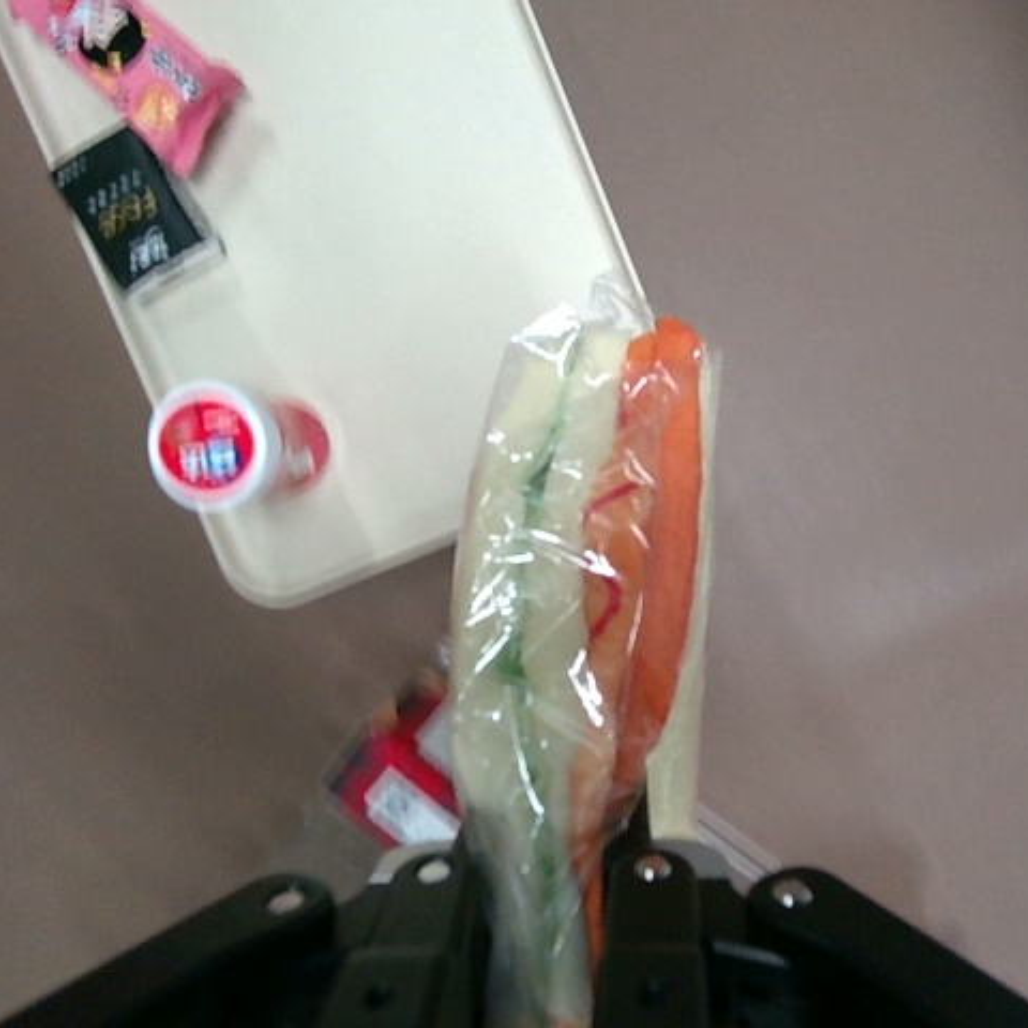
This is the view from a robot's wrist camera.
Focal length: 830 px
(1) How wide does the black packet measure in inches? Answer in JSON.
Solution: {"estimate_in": 2.0}
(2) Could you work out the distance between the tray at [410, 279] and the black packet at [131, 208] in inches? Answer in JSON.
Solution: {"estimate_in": 5.5}
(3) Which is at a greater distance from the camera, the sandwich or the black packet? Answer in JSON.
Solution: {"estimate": "black packet"}
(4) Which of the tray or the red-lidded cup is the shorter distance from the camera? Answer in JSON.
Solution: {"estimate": "red-lidded cup"}
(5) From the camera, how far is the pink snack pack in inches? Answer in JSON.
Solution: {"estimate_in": 15.6}
